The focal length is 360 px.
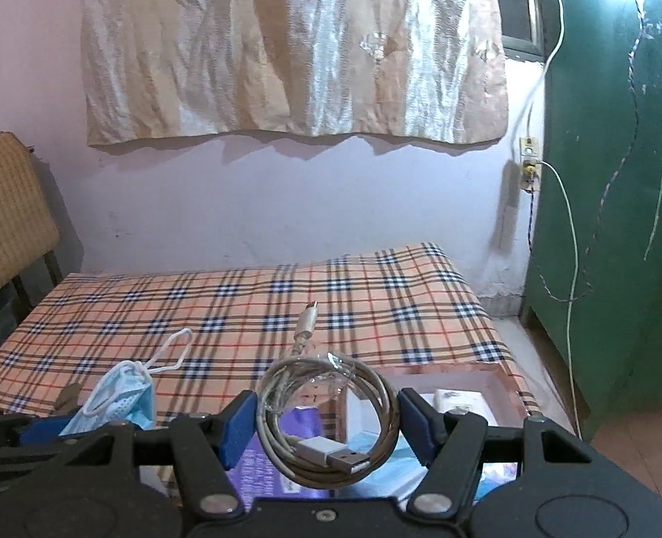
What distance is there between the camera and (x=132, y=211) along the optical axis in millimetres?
1099

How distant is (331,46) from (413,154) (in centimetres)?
38.8

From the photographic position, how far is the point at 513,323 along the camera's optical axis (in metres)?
1.19

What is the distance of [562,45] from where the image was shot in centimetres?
72.4

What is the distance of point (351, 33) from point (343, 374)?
3.248ft

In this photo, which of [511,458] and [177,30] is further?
[177,30]

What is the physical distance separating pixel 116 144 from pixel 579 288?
1432mm

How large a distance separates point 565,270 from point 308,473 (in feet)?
3.35

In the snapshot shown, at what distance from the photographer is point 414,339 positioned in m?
0.48

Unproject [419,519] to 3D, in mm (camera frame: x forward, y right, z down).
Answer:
(48, 15, 40)

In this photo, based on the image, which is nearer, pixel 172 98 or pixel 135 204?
pixel 172 98

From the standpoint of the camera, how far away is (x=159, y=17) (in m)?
0.80

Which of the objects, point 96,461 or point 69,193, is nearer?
point 96,461

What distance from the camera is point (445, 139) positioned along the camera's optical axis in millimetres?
974

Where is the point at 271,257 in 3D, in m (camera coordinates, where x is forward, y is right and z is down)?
(1.168, -0.189, -0.039)

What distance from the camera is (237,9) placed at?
0.81 m

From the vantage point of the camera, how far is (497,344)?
1.513 ft
